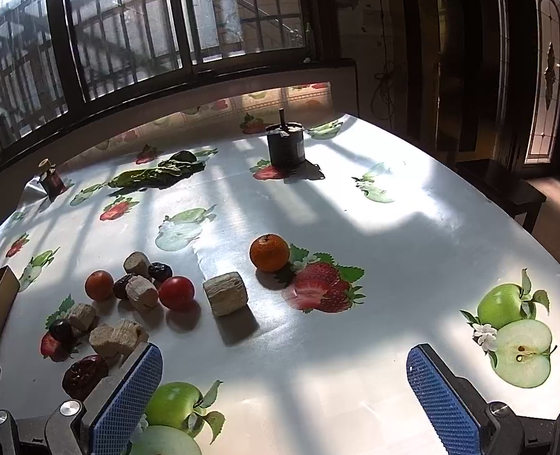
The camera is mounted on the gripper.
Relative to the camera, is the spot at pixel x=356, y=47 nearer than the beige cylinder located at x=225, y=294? No.
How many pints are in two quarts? Four pints
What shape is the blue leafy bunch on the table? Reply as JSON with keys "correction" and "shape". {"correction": "The leafy bunch is green, not blue.", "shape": "long and flat"}
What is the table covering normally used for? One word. Protection
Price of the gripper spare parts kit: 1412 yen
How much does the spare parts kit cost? The spare parts kit costs 1412 yen.
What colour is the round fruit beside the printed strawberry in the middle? The round fruit is orange.
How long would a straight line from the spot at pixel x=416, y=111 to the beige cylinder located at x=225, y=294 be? Best guess: 1353 mm.
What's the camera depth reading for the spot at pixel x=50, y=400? Depth: 160 mm.
